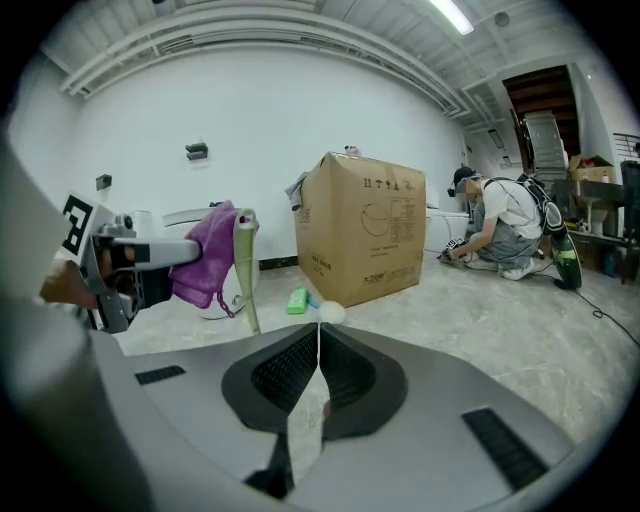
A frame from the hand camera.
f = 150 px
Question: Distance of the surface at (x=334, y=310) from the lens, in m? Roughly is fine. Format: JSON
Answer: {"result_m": 0.52}

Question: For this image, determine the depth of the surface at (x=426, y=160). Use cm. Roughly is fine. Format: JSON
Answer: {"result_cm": 169}

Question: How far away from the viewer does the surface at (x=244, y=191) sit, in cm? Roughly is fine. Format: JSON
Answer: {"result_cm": 109}

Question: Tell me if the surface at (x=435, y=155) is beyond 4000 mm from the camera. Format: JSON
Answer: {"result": false}

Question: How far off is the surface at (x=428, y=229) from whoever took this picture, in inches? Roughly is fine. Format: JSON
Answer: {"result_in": 60}

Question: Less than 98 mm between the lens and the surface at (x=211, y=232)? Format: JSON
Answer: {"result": false}

